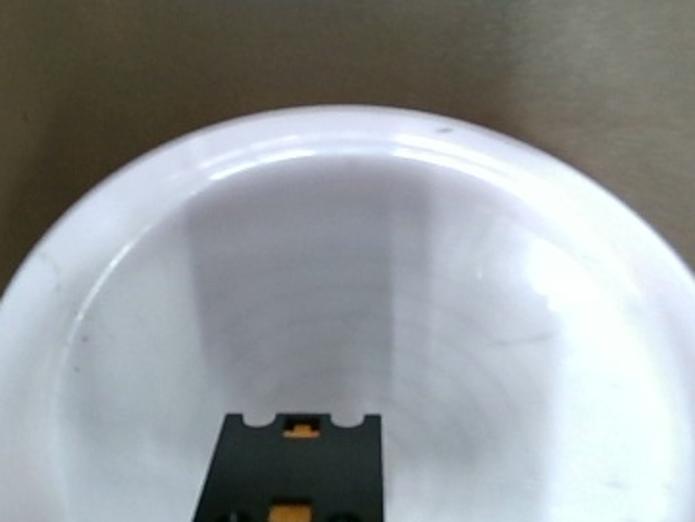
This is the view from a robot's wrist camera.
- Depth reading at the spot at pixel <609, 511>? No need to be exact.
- 7 in
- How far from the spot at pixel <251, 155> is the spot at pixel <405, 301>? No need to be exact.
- 2 in
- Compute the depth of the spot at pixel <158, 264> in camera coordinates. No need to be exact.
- 7 in
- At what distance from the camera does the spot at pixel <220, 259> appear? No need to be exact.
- 7 in
